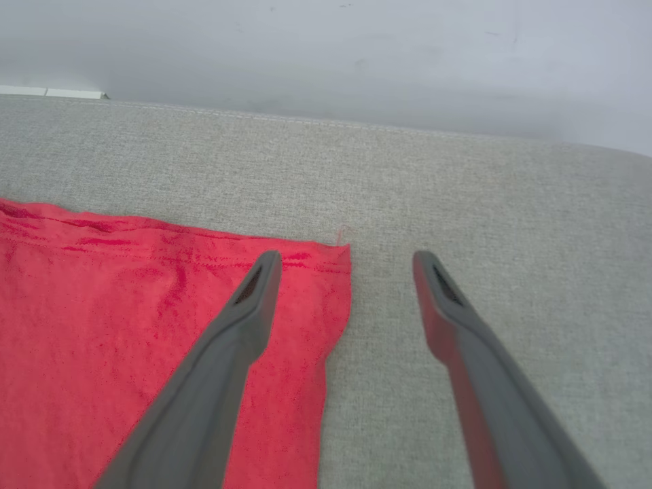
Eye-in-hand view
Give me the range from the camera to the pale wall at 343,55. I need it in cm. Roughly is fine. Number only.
32
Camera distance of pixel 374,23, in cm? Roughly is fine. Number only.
29
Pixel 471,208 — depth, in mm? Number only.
228
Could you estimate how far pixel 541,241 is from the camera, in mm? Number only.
220
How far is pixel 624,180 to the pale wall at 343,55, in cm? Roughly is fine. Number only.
27
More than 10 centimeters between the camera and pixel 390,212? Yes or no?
yes
